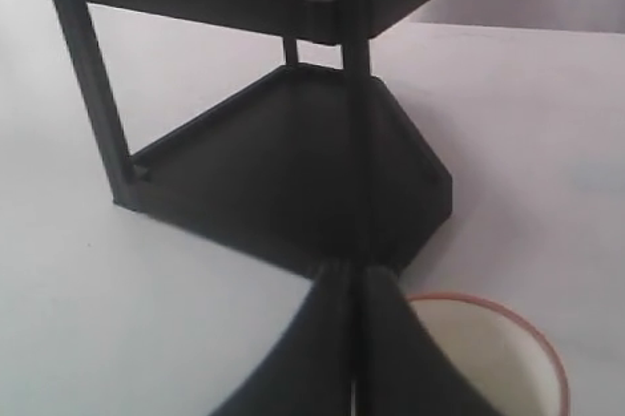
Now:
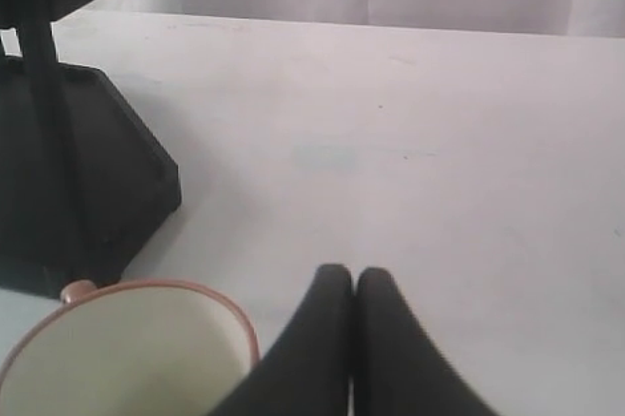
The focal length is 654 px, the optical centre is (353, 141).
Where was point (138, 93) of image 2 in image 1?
[410, 100]
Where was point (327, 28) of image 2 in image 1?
[602, 39]
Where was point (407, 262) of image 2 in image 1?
out of view
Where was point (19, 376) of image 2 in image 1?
hidden
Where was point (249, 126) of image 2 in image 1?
[518, 140]
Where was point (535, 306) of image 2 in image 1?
out of view
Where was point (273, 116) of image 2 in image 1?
[543, 130]
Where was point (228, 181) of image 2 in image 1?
[498, 194]
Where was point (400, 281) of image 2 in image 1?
out of view
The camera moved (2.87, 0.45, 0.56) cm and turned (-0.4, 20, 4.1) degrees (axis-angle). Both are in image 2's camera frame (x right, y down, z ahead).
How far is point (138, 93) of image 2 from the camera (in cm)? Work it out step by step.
In image 1: (410, 100)
Lens distortion: small
Corrected for the turn = (410, 100) rotated by (0.4, -20, -4.1) degrees = (174, 98)
Disparity in x = 174 - 138 = 36 px
Pixels from centre = 174 - 353 = -179 px
Depth = (focal length · move right - pixels from centre · move ahead) / disparity = (654 · 2.87 - (-179) · 0.56) / 36 = (1876.98 - (-100.24)) / 36 = 1977.22 / 36 = 54.9 cm
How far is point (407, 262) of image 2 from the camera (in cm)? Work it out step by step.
In image 1: out of view, so can't triangulate
Estimated depth ≈ 38.5 cm
